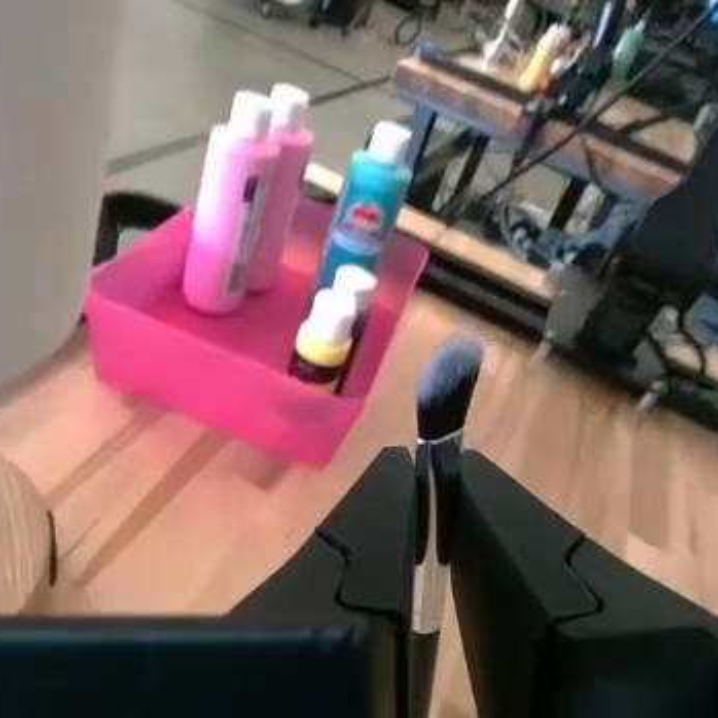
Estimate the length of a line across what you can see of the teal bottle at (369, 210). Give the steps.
Real span ≈ 4.7 cm
Edges: (337, 200), (396, 219)
Span in the image = √((396 − 337)² + (219 − 200)²) = 62 px
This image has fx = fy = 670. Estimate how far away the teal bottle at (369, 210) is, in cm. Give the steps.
Depth = focal length × real span / span in the image = 670 × 4.7 / 62 = 50.8 cm
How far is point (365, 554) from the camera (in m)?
0.07
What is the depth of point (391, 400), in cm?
51.8
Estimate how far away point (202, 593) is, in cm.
33.7
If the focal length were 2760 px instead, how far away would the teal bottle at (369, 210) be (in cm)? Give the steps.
Depth = focal length × real span / span in the image = 2760 × 4.7 / 62 = 209.2 cm
